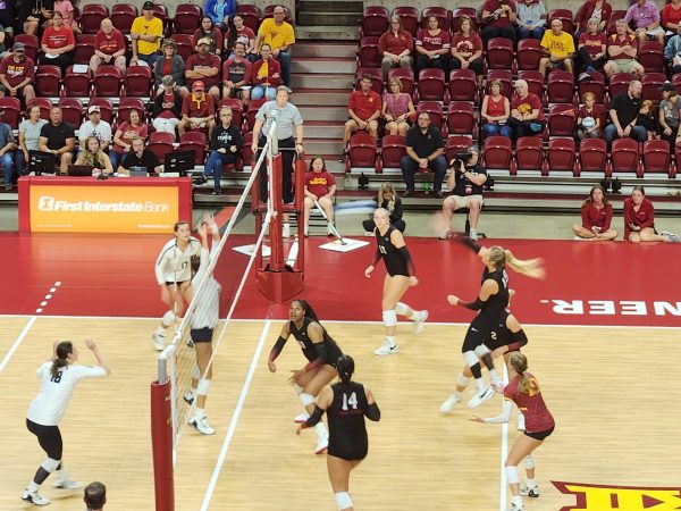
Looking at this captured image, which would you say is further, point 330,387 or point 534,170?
point 534,170

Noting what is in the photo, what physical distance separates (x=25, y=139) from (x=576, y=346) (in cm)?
1174

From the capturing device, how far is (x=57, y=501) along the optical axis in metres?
12.1

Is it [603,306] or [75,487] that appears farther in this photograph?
[603,306]

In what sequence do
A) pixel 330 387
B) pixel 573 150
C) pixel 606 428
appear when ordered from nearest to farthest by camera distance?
1. pixel 330 387
2. pixel 606 428
3. pixel 573 150

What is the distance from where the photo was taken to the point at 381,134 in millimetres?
23141

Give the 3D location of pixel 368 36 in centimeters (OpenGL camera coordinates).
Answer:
(58, 456, -2473)

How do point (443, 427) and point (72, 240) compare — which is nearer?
point (443, 427)

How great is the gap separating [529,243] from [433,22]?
6035 millimetres

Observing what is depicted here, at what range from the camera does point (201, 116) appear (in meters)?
22.9

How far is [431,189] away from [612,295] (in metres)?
5.53

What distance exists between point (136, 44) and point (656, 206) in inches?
431

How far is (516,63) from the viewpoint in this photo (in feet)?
80.0

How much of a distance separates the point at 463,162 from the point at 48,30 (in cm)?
967

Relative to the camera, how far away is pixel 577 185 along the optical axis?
22375 millimetres

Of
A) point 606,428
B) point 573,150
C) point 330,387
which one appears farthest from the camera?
point 573,150

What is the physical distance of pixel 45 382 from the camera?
12.0m

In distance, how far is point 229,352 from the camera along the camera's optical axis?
618 inches

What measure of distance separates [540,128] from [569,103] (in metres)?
1.09

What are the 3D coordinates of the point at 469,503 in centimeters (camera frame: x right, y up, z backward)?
(131, -252, -1203)

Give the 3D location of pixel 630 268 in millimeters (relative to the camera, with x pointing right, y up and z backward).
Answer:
(4590, -207, -18750)

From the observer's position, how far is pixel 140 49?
24.5m

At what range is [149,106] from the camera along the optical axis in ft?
77.4
